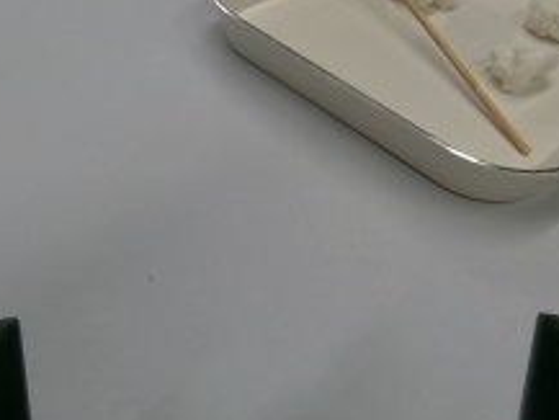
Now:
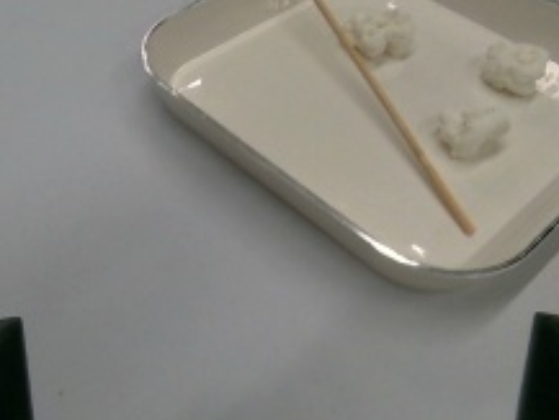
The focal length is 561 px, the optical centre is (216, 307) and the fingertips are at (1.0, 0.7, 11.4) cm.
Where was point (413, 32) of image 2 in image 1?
out of view
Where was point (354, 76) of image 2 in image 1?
[408, 21]
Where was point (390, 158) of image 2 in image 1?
[448, 92]
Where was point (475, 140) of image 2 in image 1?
[526, 73]
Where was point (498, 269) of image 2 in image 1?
out of view
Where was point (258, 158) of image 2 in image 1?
[330, 77]
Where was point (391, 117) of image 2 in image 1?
[446, 55]
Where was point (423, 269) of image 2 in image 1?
[489, 166]
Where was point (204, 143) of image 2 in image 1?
[268, 75]
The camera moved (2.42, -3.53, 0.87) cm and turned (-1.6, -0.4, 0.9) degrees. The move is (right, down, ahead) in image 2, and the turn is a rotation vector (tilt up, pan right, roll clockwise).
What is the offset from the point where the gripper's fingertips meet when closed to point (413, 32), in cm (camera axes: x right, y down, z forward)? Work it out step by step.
Match in image 1: out of view, so can't triangulate
Estimated depth ≈ 22.0 cm
Right of the camera = (x − centre x) × depth / focal length = (413 − 216) × 22.0 / 561 = 7.7 cm
Down from the camera = (y − centre y) × depth / focal length = (32 − 307) × 22.0 / 561 = -10.8 cm
Offset = (right, down, depth) − fingertips = (7.7, -10.8, 22.0) − (1.0, 0.7, 11.4) = (6.7, -11.5, 10.6) cm
Between the fingers? no
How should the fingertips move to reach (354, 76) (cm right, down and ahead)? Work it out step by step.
Match in image 1: (408, 21)
Lens distortion: small
Corrected for the turn = (408, 21) rotated by (1.6, 0.4, -0.9) degrees = (411, -3)
Parallax in y = -3 − 76 = -79 px
Pixels from centre = -3 − 307 = -310 px
Depth = (focal length × move down − pixels from centre × move ahead) / parallax = (561 × (-3.53) − (-310) × 0.87) / (-79) = (-1980.33 − (-269.7)) / (-79) = -1710.63 / (-79) = 21.7 cm
Right of the camera = (x − centre x) × depth / focal length = (354 − 216) × 21.7 / 561 = 5.3 cm
Down from the camera = (y − centre y) × depth / focal length = (76 − 307) × 21.7 / 561 = -8.9 cm
Offset = (right, down, depth) − fingertips = (5.3, -8.9, 21.7) − (1.0, 0.7, 11.4) = (4.3, -9.6, 10.3) cm
Between the fingers? no
